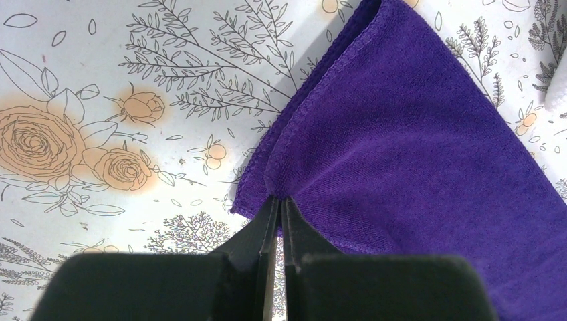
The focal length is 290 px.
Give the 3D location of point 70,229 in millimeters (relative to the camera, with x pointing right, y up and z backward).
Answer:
(-128, -40, -170)

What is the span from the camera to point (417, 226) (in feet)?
0.724

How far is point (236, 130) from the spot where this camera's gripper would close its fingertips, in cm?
4.7

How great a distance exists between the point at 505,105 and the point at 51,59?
0.864 ft

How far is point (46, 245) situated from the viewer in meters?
0.171

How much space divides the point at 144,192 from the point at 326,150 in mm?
109

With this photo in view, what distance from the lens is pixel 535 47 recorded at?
177mm

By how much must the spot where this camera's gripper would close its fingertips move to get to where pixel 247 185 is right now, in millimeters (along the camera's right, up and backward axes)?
(-21, 6, -27)

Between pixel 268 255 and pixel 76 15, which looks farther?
pixel 76 15

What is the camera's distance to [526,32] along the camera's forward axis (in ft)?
0.560

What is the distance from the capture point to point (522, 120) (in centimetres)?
20.4

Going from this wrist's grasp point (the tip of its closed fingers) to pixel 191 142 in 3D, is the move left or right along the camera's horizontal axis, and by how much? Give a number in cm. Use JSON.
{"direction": "left", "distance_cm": 4.9}

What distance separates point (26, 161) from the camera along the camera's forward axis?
0.146 m

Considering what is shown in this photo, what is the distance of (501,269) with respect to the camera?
0.923ft

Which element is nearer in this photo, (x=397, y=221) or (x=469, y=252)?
(x=397, y=221)

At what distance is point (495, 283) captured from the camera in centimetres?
29.2

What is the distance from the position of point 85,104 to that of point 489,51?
0.741 feet

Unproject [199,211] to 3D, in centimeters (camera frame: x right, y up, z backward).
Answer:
(-5.4, -3.1, -18.3)

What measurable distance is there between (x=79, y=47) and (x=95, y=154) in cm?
5.4

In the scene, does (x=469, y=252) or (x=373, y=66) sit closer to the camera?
(x=373, y=66)

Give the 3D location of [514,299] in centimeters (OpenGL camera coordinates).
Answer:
(25.6, -15.2, -31.7)

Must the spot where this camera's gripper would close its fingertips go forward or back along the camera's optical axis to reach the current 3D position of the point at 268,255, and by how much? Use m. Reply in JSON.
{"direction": "back", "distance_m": 0.072}

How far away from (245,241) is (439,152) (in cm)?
15.4

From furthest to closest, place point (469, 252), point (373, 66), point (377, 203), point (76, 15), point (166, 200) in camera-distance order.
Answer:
point (469, 252) > point (377, 203) > point (166, 200) > point (373, 66) > point (76, 15)

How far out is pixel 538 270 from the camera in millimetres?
297

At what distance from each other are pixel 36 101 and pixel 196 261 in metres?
0.152

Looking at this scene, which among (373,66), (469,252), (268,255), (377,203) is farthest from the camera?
(469,252)
